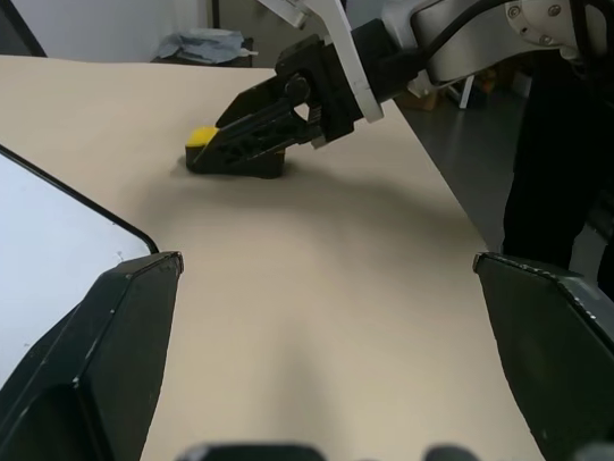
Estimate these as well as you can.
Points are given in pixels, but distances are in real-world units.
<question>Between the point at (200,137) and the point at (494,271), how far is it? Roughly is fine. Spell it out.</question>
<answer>Two hundred fifty-eight millimetres</answer>
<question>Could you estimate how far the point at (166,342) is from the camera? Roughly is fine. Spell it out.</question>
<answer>Ninety-two millimetres</answer>
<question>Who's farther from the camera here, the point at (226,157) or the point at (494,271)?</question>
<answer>The point at (226,157)</answer>
